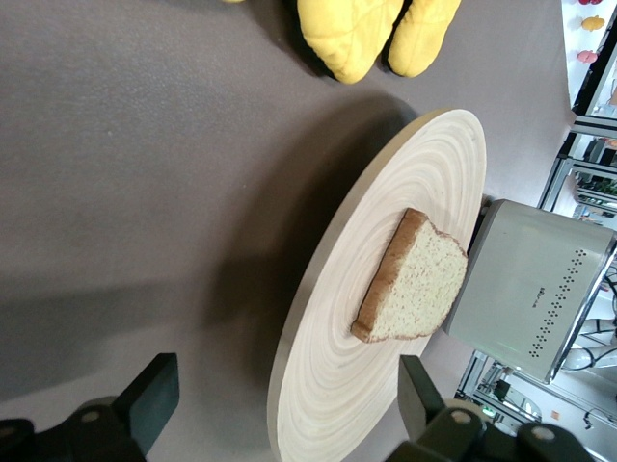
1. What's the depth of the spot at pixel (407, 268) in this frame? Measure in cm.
30.6 cm
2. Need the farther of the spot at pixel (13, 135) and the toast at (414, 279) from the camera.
the toast at (414, 279)
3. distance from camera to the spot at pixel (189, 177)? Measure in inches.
6.0 in
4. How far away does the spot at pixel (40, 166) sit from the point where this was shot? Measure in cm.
11.1 cm
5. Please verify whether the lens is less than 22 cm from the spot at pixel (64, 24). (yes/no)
yes
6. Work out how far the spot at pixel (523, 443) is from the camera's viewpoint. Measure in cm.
9.5 cm
